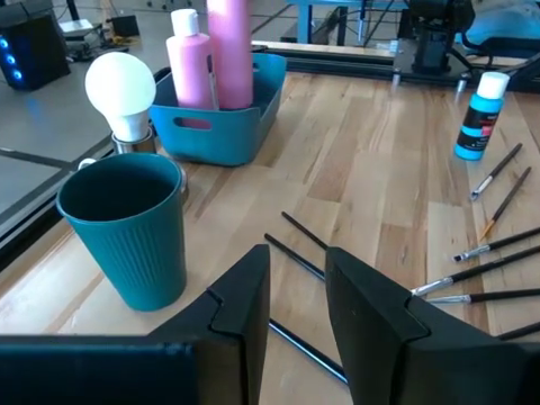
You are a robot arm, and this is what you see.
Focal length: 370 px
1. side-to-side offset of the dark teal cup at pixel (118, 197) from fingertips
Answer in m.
left 0.126
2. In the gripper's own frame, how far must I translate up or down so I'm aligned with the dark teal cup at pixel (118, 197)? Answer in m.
down 0.036
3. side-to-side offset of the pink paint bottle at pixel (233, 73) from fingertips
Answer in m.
left 0.049
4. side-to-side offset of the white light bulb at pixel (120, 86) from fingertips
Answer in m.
left 0.134
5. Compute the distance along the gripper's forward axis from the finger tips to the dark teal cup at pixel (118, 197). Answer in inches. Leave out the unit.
6.8
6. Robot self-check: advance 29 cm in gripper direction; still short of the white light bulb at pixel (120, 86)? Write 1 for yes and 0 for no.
0
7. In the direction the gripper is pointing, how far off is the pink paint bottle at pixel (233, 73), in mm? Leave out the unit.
339
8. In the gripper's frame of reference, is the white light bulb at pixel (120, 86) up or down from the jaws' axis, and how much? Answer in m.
up 0.046
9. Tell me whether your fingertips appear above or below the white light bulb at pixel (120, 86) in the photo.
below
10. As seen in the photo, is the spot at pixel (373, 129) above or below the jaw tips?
above
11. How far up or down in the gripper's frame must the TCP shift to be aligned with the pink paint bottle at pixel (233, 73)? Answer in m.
up 0.055
